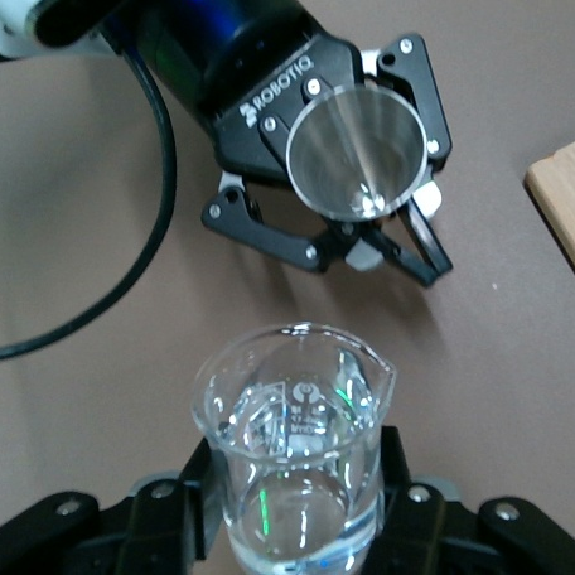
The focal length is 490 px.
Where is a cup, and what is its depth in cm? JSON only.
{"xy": [291, 401], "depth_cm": 13.2}
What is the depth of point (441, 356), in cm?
28.4
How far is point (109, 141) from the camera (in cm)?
36.7
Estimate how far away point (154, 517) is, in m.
0.11
